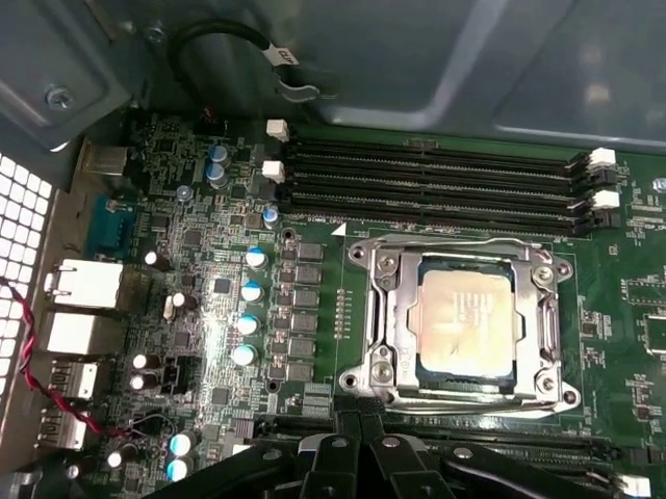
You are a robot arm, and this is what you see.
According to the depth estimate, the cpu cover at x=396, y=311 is 0.174 meters from the camera.
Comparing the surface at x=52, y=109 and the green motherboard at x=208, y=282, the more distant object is the green motherboard at x=208, y=282.
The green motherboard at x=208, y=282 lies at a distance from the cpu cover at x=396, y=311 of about 0.083 meters.
